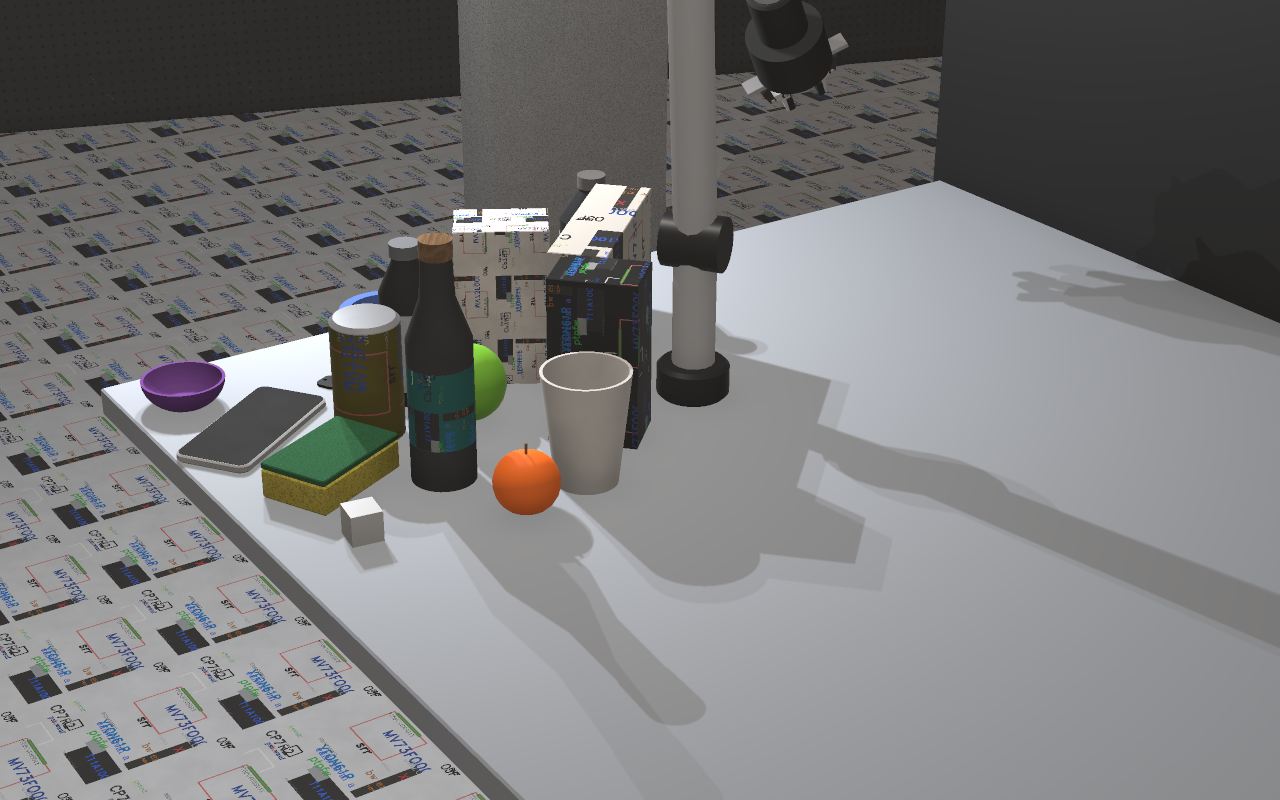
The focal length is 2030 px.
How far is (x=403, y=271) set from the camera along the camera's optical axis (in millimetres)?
1922

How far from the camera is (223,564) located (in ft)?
10.579

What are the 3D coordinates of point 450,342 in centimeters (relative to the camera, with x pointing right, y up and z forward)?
(-16.4, 5.0, 175.9)

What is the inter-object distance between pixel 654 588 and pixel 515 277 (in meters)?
0.428

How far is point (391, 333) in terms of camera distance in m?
1.852

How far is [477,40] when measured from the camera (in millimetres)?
3180

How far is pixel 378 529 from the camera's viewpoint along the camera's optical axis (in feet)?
5.678

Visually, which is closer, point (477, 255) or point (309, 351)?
point (477, 255)

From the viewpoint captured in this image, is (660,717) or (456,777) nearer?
(660,717)

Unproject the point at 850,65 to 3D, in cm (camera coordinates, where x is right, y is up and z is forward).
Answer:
(59.3, 94.2, 572.5)

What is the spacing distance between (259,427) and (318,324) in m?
2.190

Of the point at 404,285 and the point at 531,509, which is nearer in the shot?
the point at 531,509

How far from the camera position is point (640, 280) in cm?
183.4

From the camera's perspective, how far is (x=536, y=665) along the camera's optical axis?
1566mm

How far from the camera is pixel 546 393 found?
1.779 m

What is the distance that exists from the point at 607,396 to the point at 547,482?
0.091m

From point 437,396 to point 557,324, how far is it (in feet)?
0.476
